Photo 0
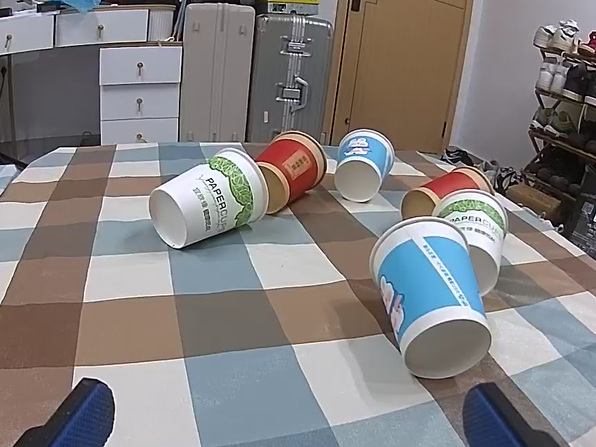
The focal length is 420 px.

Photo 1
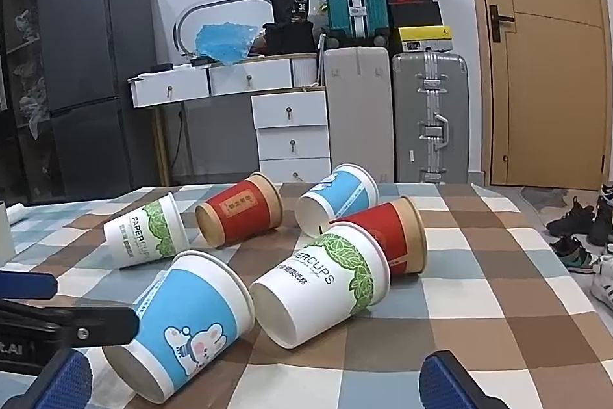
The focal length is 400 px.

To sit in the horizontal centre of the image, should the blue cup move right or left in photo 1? right
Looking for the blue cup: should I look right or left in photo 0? right
